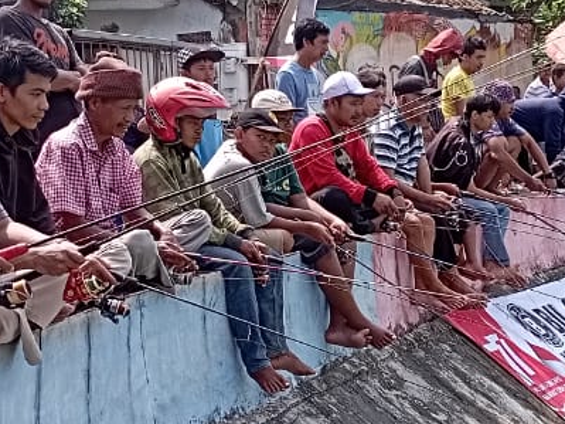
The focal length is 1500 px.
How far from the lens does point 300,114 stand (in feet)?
28.7

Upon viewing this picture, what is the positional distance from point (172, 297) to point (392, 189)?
9.11ft

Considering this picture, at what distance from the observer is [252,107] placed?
23.1ft

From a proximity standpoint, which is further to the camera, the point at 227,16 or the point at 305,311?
the point at 227,16

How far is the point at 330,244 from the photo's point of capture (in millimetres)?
7184

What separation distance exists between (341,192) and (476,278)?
5.77 feet

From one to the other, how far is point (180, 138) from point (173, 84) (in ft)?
0.79

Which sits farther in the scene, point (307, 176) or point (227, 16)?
point (227, 16)

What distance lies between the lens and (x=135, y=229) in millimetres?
5403

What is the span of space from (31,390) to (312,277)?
8.32 feet

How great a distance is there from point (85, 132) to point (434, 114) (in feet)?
17.2

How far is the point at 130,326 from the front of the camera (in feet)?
19.1

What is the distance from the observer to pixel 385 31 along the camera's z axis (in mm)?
24420

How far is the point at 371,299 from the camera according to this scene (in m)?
8.15

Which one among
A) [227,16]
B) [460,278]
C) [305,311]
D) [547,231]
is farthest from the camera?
[227,16]

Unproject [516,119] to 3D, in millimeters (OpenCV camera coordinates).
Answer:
(1846, -733, 11834)

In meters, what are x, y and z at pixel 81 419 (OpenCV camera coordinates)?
(-0.71, 0.73, 5.44)

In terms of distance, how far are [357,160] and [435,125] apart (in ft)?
9.64

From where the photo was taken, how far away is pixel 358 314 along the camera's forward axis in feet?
25.1

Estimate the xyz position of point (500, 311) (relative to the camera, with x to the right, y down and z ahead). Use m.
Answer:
(1.37, 0.62, 9.40)

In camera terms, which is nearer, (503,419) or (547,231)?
(503,419)

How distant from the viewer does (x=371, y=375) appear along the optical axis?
775 cm

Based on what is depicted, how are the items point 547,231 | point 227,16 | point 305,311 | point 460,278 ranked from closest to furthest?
1. point 305,311
2. point 460,278
3. point 547,231
4. point 227,16
